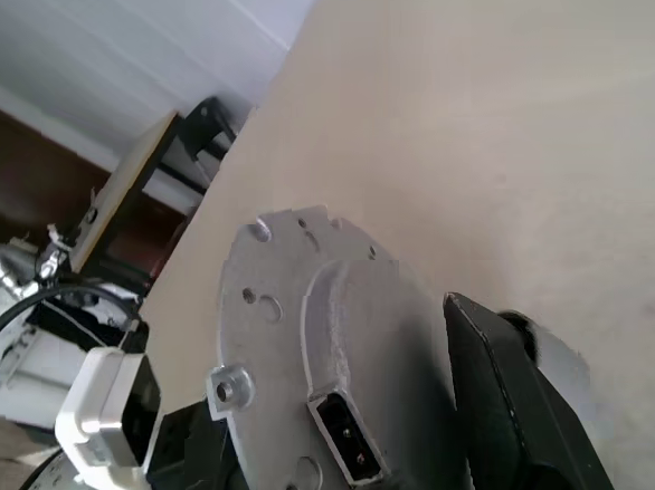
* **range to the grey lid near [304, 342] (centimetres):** 7
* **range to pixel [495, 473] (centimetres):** 7
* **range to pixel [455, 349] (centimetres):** 8
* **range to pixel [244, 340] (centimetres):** 7
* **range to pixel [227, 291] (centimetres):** 7
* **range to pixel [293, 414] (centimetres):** 7
